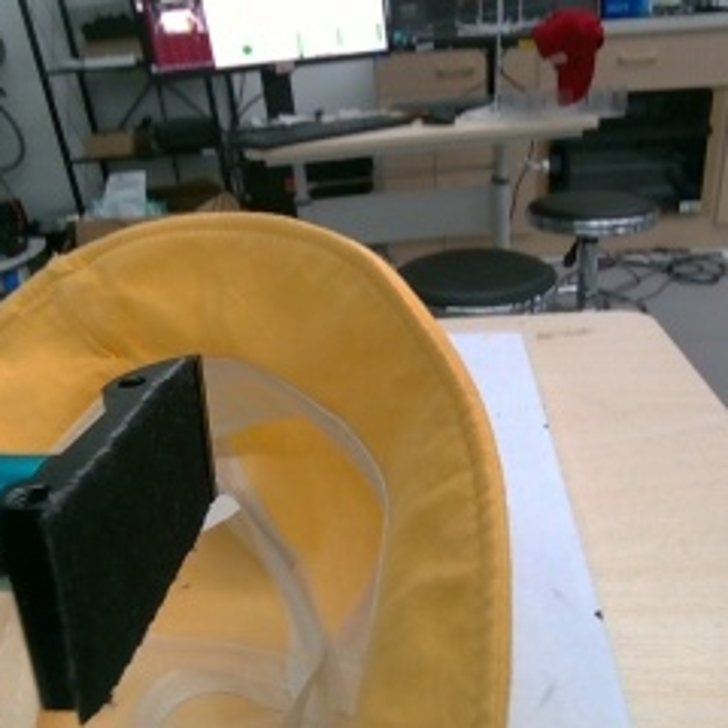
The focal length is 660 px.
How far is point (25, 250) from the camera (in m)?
2.863
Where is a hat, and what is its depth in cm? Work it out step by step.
Position in the image: (568, 31)
Edges: (550, 62), (603, 39)
Apparent size = sqrt((603 - 550)**2 + (62 - 39)**2) = 58 px
Real size ~ 12.3 cm
Depth = focal length * real size / apparent size = 660 * 12.3 / 58 = 140.0 cm
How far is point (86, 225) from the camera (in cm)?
258.2
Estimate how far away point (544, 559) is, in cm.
26.0
